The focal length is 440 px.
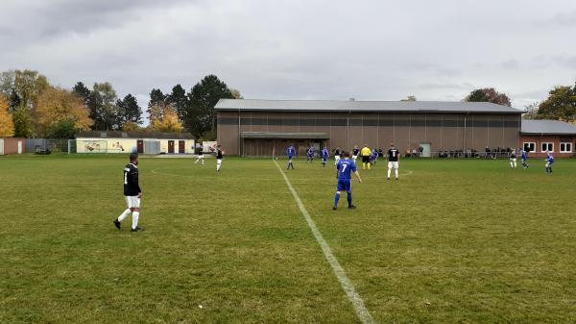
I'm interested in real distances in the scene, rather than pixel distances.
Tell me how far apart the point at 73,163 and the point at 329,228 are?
37.9 m

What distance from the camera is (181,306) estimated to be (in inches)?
225

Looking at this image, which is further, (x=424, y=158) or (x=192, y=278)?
(x=424, y=158)

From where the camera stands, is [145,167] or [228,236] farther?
[145,167]

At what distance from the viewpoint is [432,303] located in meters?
5.88

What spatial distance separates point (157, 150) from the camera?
79.8m

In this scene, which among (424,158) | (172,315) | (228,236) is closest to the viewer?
(172,315)

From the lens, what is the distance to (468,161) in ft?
177

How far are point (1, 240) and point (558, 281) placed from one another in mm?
10452

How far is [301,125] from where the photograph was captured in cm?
6494

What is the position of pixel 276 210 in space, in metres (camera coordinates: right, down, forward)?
(-0.34, 1.47, 13.57)

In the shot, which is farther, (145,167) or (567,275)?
(145,167)

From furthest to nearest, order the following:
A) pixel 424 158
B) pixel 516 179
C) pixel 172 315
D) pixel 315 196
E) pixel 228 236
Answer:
pixel 424 158, pixel 516 179, pixel 315 196, pixel 228 236, pixel 172 315

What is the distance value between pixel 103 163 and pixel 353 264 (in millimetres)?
39884

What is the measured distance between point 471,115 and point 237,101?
3592 cm

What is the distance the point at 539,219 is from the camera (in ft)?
39.5

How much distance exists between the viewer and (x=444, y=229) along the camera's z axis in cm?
1074

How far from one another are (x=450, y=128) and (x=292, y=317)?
6536cm

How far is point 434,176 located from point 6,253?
79.1ft

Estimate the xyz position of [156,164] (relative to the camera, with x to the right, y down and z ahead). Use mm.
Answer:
(-12175, 268, 41156)

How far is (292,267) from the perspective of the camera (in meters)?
7.42

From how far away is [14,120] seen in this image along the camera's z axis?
7844 centimetres

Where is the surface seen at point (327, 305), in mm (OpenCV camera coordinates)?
(521, 1872, 5797)
